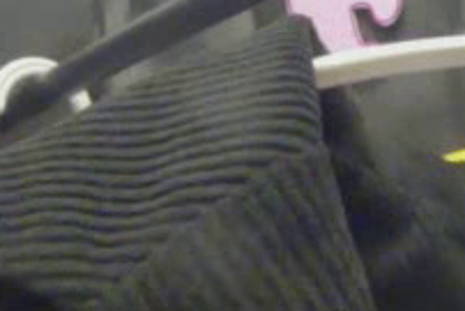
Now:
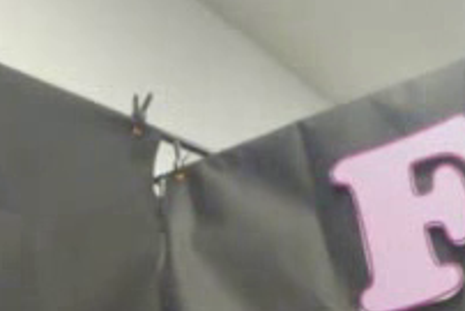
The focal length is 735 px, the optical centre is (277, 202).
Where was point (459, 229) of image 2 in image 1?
[385, 10]
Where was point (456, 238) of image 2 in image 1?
[382, 19]
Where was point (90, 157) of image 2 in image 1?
out of view
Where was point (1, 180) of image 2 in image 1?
out of view
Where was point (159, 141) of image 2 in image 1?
out of view
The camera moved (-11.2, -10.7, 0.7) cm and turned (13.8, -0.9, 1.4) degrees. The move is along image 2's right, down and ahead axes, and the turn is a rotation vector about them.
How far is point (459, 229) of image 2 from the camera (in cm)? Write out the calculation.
In image 1: (385, 10)
Lens distortion: too large to triangulate
Depth ≈ 111.0 cm
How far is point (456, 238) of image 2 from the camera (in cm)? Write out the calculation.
In image 1: (382, 19)
Lens distortion: too large to triangulate
Depth ≈ 110.6 cm
